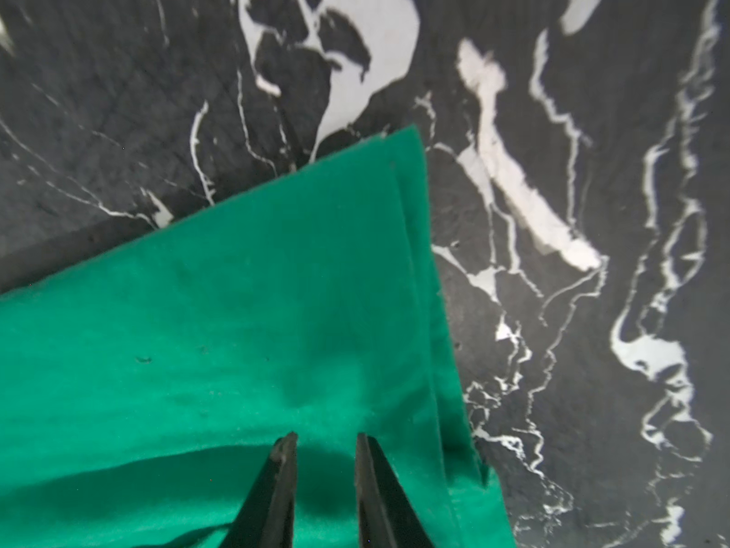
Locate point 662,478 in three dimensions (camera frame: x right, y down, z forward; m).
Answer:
(0.130, 0.085, 0.153)

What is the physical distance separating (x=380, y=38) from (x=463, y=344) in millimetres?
89

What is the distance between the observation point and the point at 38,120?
0.224 ft

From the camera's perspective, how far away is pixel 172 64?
6.9 cm

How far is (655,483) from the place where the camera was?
15.3 centimetres

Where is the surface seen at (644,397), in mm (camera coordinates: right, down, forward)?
(106, 44, 131)

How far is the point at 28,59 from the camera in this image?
0.064m

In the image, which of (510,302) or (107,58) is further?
(510,302)

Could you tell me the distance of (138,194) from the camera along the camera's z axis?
78 millimetres

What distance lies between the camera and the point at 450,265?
0.099m

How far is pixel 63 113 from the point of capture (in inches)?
2.70

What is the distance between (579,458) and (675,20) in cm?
14.2

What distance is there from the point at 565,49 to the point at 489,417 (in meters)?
0.112

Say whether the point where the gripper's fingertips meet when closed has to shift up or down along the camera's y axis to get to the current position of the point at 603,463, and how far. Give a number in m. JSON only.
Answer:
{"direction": "down", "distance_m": 0.024}

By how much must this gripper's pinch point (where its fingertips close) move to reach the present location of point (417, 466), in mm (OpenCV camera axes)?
(31, 19, 29)

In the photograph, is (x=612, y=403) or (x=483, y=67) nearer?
(x=483, y=67)

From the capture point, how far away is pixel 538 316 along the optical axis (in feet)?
0.363

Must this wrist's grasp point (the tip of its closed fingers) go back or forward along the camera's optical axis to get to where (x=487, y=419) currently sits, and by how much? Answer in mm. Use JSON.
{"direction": "forward", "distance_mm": 33}

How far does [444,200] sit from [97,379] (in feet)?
0.403

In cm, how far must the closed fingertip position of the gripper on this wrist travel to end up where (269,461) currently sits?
2.2

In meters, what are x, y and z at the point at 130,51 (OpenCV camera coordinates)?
(-0.056, -0.049, 0.067)

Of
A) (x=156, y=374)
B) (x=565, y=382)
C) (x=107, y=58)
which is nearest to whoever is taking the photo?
(x=107, y=58)

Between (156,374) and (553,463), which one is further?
(553,463)

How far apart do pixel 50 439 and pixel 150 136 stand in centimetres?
11.1

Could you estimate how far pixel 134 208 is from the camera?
0.079 meters

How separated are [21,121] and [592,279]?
0.168 metres

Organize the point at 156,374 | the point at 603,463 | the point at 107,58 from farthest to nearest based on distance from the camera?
1. the point at 603,463
2. the point at 156,374
3. the point at 107,58
